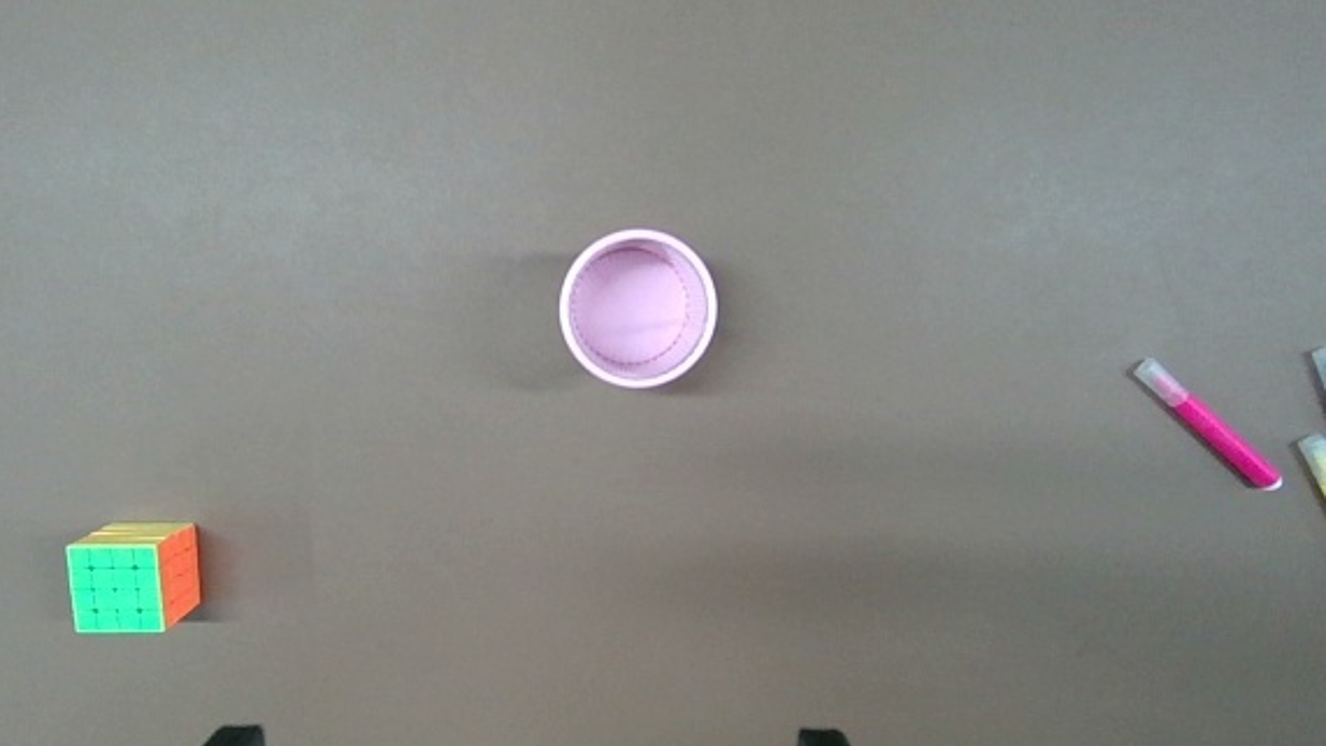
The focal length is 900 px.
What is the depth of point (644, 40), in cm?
58.3
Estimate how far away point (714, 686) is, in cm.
65.7
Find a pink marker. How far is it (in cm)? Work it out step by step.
Position in the image: (1208, 428)
Endpoints: (1142, 365), (1277, 490)
Size in pixels = √((1277 − 1142)² + (490 − 365)²) = 184 px
Real size ≈ 13.4 cm
Distance from the camera = focal length × real size / size in pixels = 900 × 13.4 / 184 = 65.5 cm
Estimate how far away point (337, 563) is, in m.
0.641
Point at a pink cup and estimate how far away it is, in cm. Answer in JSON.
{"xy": [637, 310], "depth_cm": 61.0}
